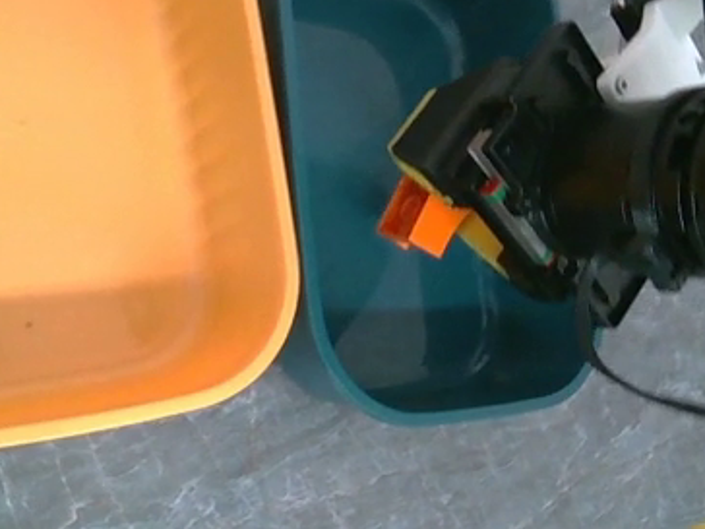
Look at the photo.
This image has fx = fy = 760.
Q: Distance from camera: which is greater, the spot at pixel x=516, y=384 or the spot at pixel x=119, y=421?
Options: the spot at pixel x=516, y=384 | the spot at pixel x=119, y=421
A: the spot at pixel x=516, y=384
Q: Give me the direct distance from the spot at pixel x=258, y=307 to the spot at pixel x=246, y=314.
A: 0.3 inches
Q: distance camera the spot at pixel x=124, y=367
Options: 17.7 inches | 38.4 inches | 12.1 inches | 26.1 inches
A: 12.1 inches
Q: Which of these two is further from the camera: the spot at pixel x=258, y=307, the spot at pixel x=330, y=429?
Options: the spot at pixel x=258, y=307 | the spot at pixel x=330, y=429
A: the spot at pixel x=330, y=429
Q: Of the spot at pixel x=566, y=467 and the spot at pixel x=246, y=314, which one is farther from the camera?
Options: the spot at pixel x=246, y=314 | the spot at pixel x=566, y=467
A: the spot at pixel x=566, y=467
